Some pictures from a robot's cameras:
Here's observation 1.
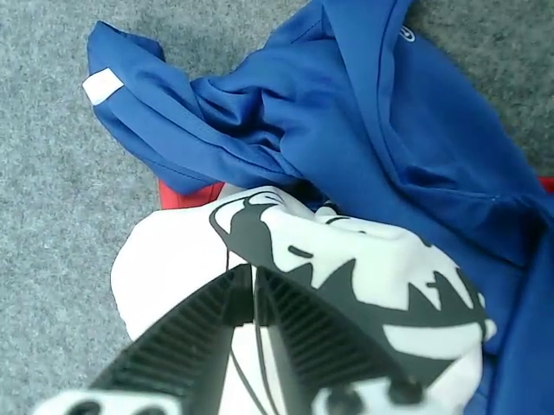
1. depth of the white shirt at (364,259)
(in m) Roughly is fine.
0.12
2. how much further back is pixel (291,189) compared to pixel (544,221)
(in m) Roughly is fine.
0.04
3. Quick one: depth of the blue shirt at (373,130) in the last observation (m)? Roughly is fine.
0.15
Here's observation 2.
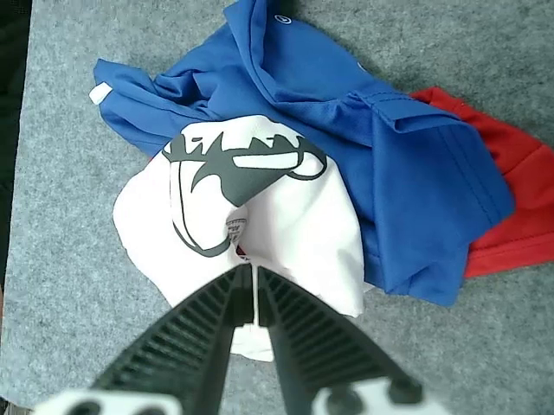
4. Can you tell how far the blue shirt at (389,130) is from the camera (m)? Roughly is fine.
0.22
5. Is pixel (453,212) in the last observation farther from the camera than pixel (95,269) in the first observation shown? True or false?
false
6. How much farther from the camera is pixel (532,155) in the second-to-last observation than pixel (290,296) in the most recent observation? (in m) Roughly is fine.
0.08
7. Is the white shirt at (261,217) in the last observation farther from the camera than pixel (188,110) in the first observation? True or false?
true
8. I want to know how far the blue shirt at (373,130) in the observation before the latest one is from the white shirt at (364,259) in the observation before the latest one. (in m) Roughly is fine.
0.06
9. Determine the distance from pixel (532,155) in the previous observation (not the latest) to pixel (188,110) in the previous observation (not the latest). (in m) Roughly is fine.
0.17
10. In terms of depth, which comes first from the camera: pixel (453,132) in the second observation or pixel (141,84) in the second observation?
pixel (453,132) in the second observation
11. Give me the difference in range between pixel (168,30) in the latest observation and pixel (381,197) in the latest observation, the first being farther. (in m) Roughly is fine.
0.11
